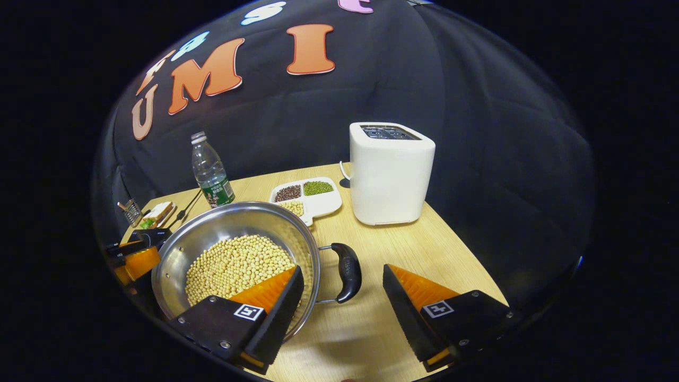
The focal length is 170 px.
How far does the camera sit from the pale wooden table at 424,254?
A: 0.43 m B: 0.21 m
B

What's the depth to the spot at 454,110?
A: 0.44 m B: 2.86 m C: 1.53 m D: 0.82 m
A

Say which is more distant from the camera: the spot at 415,150 or the spot at 380,116.
A: the spot at 380,116 B: the spot at 415,150
A

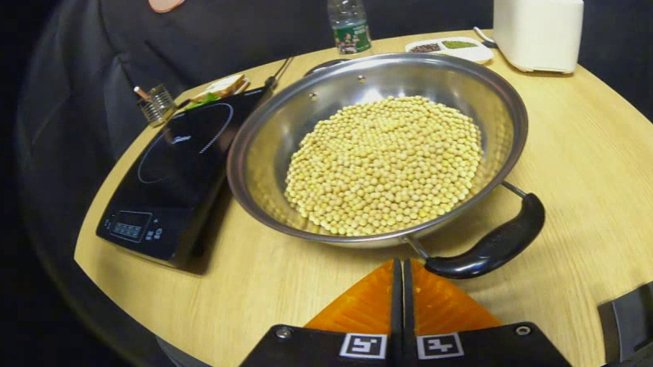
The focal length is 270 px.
How far does the camera sit from the white toaster at 537,27?
A: 0.12 m B: 0.06 m C: 0.21 m
C

What's the depth to the black induction cooktop at 177,181?
A: 0.28 m B: 0.16 m
A

Say which is more distant from the camera: the spot at 463,153 or the spot at 215,241.
A: the spot at 463,153 B: the spot at 215,241
B

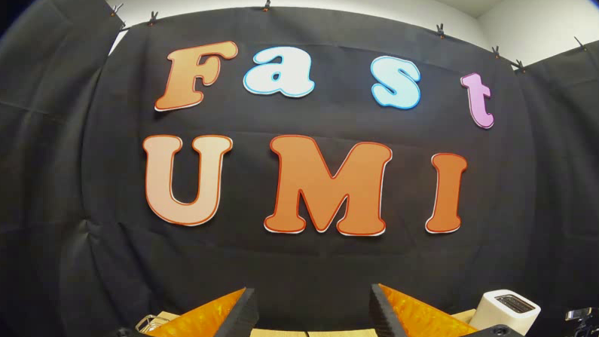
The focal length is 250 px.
How far does the camera sit from the spot at 283,62?
A: 0.40 m B: 0.21 m C: 0.76 m D: 0.11 m
C

What's the depth to the spot at 209,319?
A: 0.04 m B: 0.03 m C: 0.09 m D: 0.06 m
C

